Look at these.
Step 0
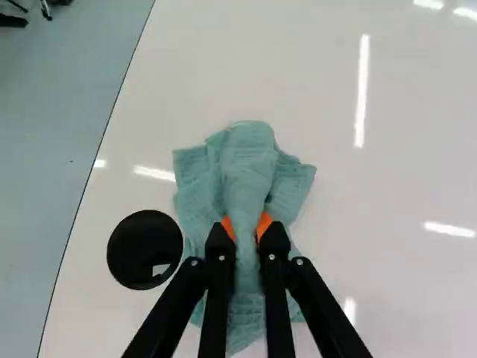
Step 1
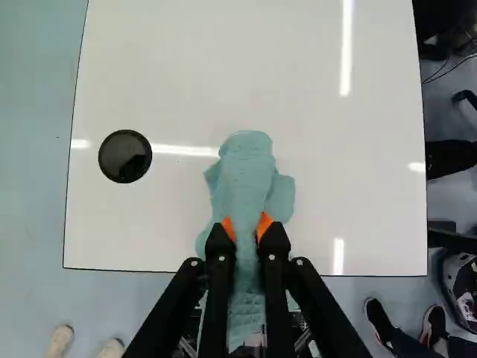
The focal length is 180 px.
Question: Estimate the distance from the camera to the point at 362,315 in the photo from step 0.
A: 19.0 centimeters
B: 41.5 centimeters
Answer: A: 19.0 centimeters

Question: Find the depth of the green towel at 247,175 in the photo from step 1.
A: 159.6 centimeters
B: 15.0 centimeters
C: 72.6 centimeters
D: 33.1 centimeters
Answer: B: 15.0 centimeters

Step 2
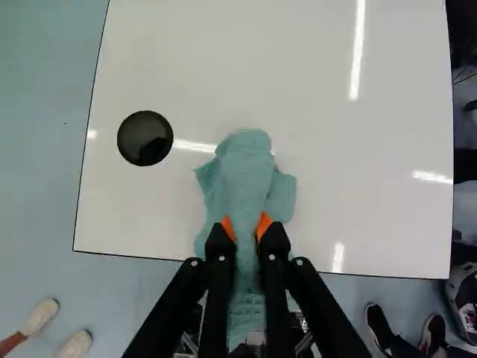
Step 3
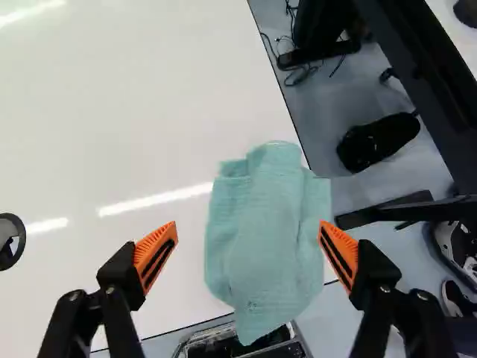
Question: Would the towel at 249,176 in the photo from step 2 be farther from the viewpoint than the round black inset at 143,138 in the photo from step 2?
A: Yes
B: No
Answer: B: No

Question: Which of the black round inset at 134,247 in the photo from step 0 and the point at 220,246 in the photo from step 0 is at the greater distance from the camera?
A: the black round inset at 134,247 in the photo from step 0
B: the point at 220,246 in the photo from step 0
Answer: A: the black round inset at 134,247 in the photo from step 0

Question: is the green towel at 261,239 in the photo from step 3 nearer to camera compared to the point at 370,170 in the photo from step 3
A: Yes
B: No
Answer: A: Yes

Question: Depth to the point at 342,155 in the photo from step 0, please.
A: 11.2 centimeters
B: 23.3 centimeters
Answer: B: 23.3 centimeters

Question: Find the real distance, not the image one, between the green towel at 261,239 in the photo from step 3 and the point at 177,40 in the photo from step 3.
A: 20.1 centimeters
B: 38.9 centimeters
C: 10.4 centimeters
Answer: B: 38.9 centimeters

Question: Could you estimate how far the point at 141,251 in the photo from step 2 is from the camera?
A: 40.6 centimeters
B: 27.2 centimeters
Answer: B: 27.2 centimeters

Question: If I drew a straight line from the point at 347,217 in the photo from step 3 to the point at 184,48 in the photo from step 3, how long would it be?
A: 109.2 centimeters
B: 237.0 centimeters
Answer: A: 109.2 centimeters

